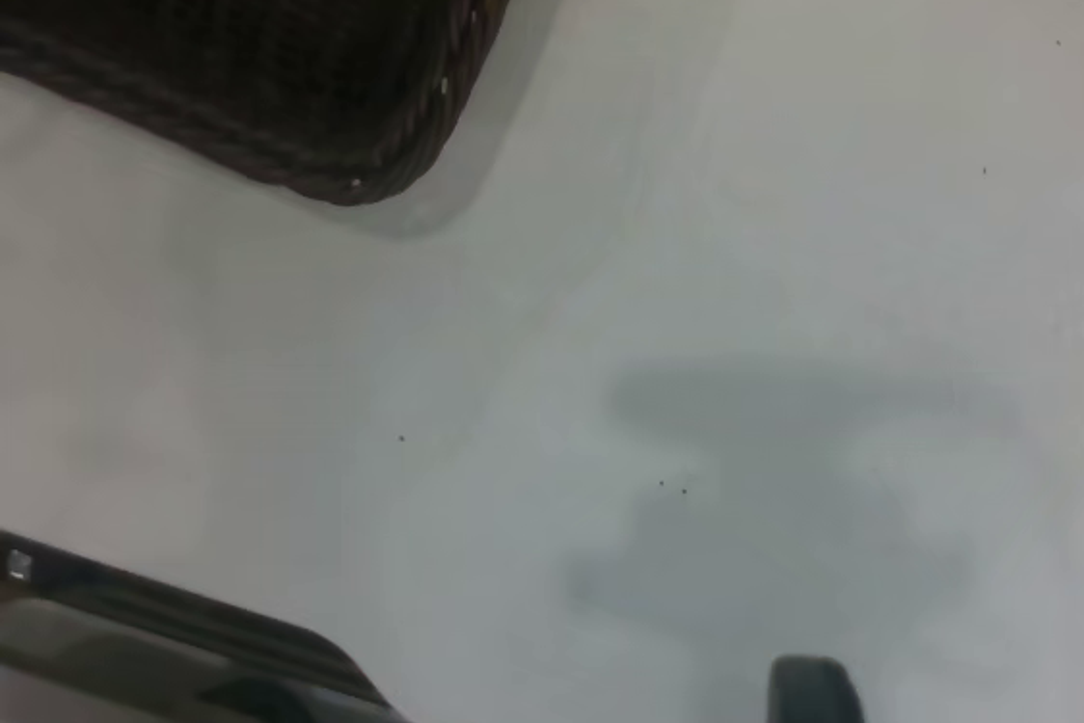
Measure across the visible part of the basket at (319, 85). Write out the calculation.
Actual size ≈ 13.3 cm
Opposite edges: (56, 91), (469, 91)
Apparent size = 469 - 56 = 413 px
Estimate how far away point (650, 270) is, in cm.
48.1
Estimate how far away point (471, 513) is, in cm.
48.3
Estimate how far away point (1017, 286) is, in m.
0.48
